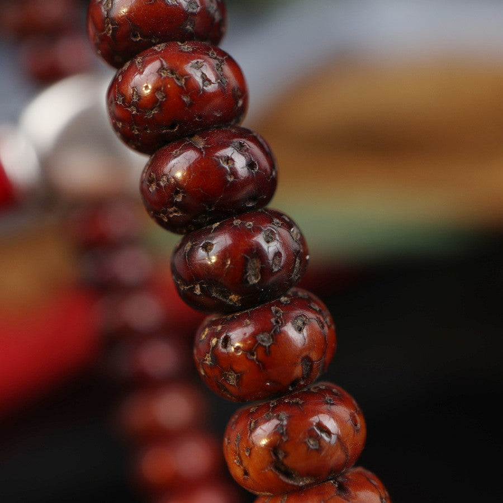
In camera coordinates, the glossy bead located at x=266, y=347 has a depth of 0.07m.
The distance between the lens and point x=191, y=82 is 0.07m.
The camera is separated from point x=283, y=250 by 0.07m.
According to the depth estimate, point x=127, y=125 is 0.07m from the camera.
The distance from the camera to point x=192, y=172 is 0.07m.
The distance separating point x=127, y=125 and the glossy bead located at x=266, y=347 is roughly 0.02m.
